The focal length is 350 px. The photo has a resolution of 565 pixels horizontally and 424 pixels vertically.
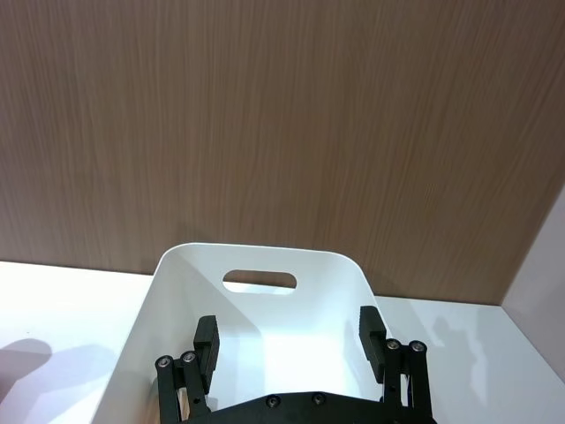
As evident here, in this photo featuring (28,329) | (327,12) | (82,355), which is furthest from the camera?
(28,329)

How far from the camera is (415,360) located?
130 millimetres

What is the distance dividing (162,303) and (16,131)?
27.0 centimetres

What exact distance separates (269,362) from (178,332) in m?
0.100

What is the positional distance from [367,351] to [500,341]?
38.9 centimetres

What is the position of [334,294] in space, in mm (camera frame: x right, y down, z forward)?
(56, 87, 366)

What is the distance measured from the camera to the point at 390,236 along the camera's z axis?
444 millimetres

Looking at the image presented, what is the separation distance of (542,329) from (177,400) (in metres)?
0.471

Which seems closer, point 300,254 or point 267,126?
point 300,254

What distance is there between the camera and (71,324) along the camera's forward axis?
38.9 cm

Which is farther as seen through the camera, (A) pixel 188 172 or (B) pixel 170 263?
(A) pixel 188 172

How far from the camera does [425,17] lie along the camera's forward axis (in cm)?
33.1

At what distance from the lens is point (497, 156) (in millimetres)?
393

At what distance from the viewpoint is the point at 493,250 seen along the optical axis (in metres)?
0.451

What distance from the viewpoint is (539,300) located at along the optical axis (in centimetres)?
42.7

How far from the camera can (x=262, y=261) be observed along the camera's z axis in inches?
14.10

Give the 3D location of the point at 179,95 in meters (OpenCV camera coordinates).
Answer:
(-0.108, -0.124, 0.369)

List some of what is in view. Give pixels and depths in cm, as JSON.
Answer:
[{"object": "white box", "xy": [266, 257], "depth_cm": 35.7}]
